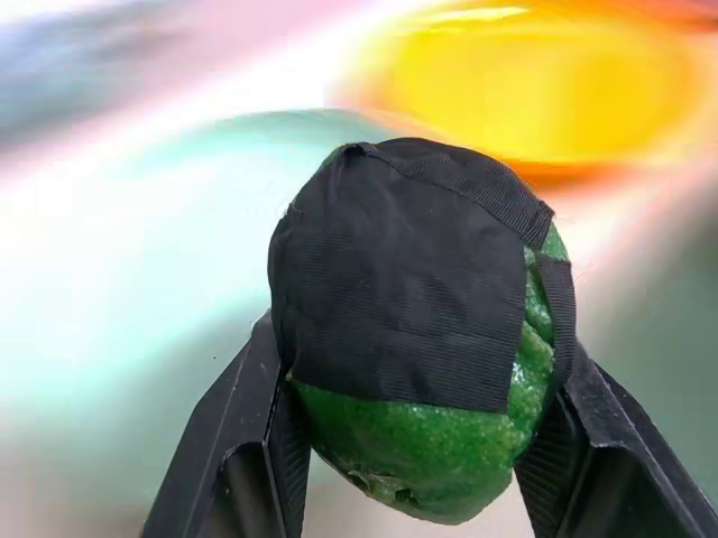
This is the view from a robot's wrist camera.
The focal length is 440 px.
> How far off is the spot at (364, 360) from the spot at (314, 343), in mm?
9
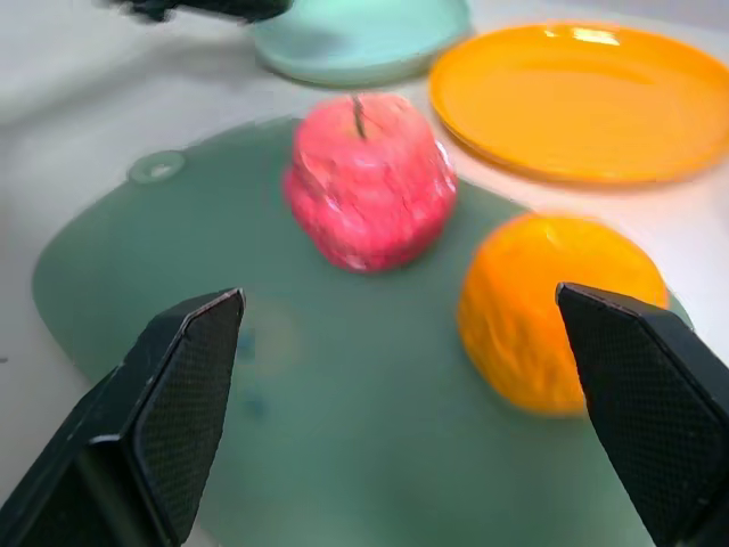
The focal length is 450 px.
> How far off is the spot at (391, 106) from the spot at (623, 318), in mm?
153
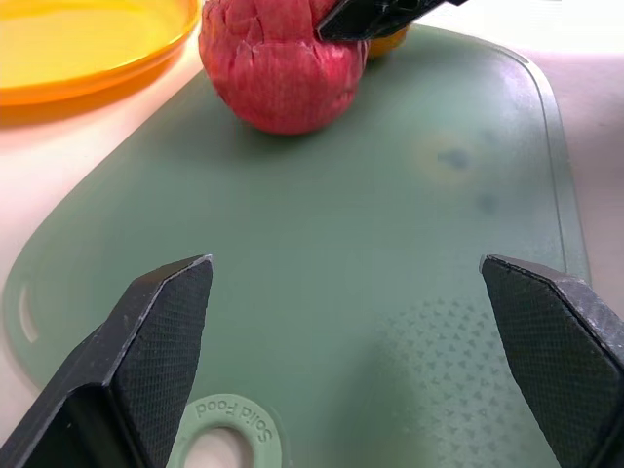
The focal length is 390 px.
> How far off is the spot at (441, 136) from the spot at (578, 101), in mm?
108
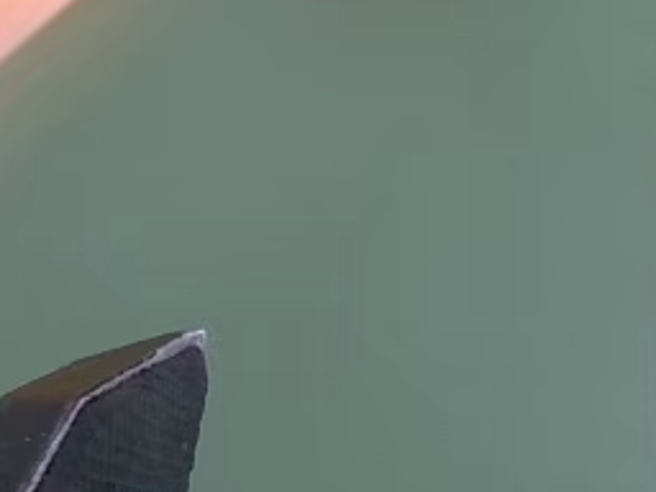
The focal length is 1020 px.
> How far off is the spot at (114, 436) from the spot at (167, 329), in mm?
84
